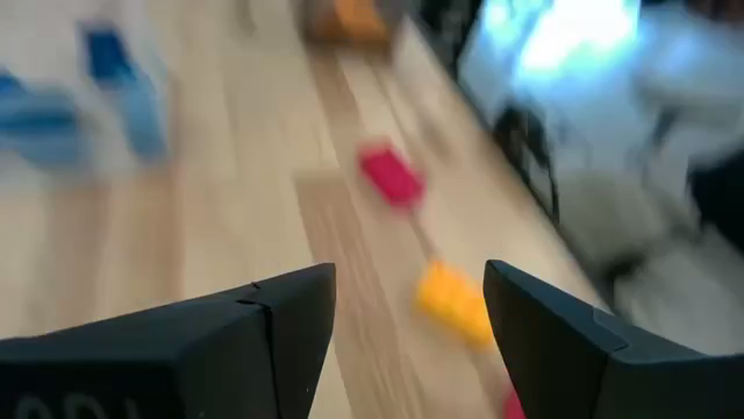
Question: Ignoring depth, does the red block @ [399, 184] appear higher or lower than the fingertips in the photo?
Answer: higher

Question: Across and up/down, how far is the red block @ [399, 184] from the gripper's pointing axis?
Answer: 1.0 centimetres to the right, 3.7 centimetres down

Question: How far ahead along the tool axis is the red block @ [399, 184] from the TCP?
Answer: about 23.3 centimetres

